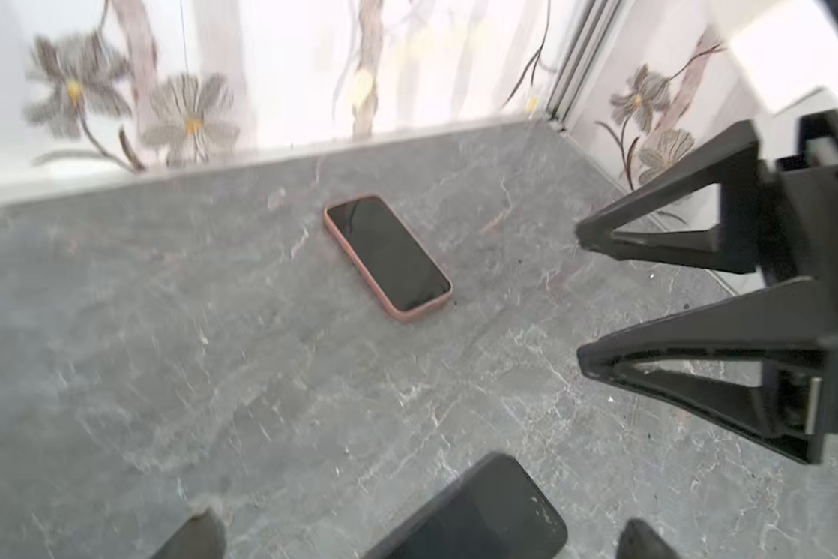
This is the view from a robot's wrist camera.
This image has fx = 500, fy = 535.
* **the pink-cased phone actual length:** 149 millimetres
* **depth reading for the pink-cased phone:** 506 millimetres
